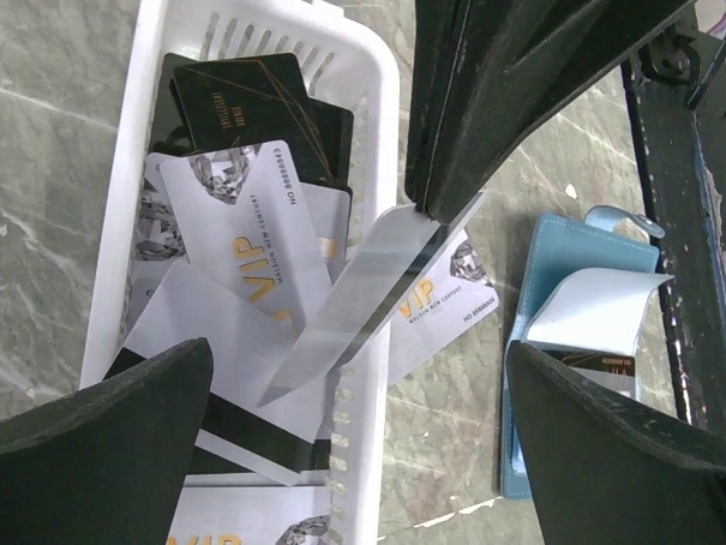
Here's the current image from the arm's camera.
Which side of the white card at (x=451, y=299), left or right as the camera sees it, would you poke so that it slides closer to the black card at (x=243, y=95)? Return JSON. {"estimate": "right"}
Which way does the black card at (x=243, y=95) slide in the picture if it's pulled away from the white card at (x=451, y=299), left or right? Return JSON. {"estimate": "left"}
